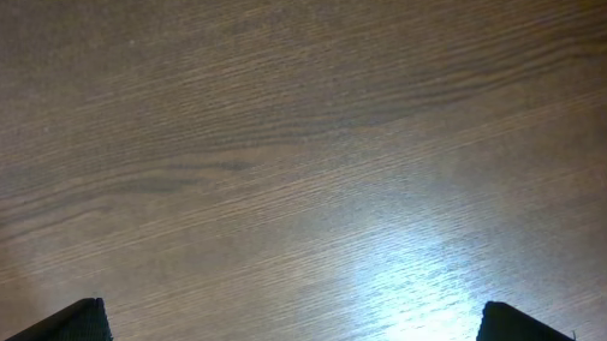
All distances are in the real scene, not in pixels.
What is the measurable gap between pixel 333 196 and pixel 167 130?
122 millimetres

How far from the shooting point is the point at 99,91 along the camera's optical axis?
24.7cm

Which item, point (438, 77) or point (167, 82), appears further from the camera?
point (438, 77)

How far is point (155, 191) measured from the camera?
261mm

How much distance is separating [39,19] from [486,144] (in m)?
0.312

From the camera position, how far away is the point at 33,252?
0.837 ft

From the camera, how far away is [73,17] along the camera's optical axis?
239mm

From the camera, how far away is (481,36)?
0.278 meters

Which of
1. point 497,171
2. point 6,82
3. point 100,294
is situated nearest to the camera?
point 6,82

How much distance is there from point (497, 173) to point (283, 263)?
0.172m

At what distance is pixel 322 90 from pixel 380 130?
0.162 feet

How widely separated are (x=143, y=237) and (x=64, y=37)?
0.138m

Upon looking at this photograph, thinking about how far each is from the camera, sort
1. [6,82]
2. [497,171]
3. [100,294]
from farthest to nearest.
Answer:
[497,171], [100,294], [6,82]

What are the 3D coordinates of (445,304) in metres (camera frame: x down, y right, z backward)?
(0.104, 0.110, -0.303)

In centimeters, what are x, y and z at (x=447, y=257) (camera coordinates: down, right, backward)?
(6.6, 10.9, -29.8)

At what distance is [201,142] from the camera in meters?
0.261

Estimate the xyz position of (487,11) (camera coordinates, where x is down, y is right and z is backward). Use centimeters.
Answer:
(-11.0, 12.8, -27.5)

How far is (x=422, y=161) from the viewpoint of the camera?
11.19 inches

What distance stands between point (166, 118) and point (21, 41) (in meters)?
0.099

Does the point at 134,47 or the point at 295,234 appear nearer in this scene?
the point at 134,47

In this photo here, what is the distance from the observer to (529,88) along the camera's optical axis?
0.945 feet

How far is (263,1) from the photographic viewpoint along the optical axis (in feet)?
0.833

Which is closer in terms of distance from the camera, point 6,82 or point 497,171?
point 6,82
